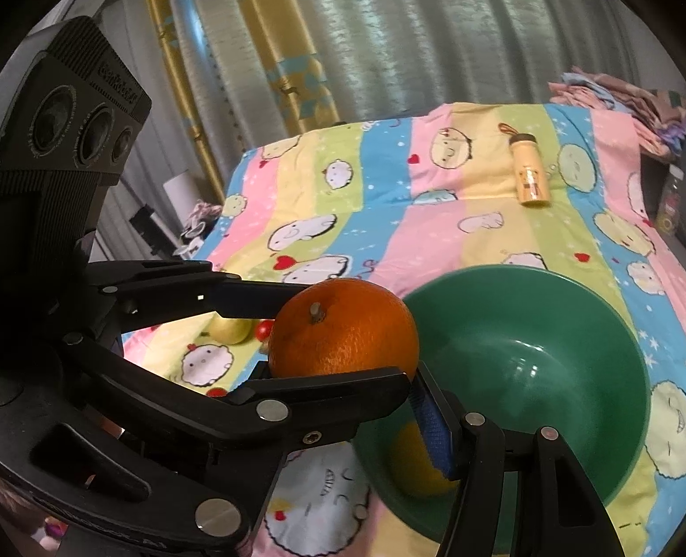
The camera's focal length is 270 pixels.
### how about the point at column 131, row 165, is it farther than 60 cm from the camera
Yes.

### Which is the closer of the two, the point at column 304, row 255 or the point at column 341, row 480?
The point at column 341, row 480.

### How much farther from the camera is the point at column 243, row 203 than the point at column 519, row 218?
~35.1 cm.

### Distance from camera to the point at column 295, row 217: does it exceed 140 cm?
No.

### How far away from the viewer does the point at column 146, row 129 sit?
~109.6 cm.

